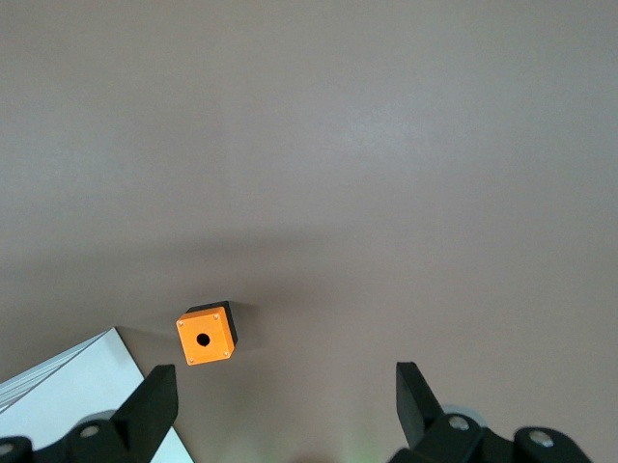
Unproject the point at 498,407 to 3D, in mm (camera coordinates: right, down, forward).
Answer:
(337, 314, 666)

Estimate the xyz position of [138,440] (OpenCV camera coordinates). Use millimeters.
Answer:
(-55, 66, 118)

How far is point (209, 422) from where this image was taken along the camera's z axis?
68.5cm

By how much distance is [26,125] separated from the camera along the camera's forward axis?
2.001 feet

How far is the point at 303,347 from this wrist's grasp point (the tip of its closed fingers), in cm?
51.4

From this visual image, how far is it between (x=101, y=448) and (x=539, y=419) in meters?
0.788

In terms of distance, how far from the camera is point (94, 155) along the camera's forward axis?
0.615 meters

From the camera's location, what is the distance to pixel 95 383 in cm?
55.2

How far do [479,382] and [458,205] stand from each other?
320 millimetres

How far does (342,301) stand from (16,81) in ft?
2.111

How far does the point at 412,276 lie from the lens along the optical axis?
63.3 centimetres

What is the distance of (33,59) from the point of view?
594 mm

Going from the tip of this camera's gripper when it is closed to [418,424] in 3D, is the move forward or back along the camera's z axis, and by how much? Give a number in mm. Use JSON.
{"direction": "back", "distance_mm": 45}

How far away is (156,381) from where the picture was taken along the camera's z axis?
5.48 inches

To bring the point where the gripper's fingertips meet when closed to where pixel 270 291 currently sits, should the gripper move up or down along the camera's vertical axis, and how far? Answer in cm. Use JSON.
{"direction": "down", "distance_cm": 4.1}

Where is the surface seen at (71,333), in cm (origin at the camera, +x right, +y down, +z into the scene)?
(-42.9, 18.0, 66.3)

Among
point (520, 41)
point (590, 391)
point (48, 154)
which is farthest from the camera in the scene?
point (590, 391)

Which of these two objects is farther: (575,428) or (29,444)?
(575,428)

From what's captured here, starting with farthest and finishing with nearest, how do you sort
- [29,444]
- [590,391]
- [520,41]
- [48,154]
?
[590,391] → [48,154] → [520,41] → [29,444]

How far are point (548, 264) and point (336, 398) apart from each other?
43.4 centimetres

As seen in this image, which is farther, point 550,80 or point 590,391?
point 590,391

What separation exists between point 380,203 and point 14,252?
0.635 meters

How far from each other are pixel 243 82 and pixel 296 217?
0.759 ft

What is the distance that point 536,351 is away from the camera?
2.125ft

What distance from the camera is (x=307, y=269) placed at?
2.086 feet

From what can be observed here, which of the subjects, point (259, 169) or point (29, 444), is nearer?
point (29, 444)

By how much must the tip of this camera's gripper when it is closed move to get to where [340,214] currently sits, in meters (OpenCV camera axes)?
(0.059, -0.090, 0.456)
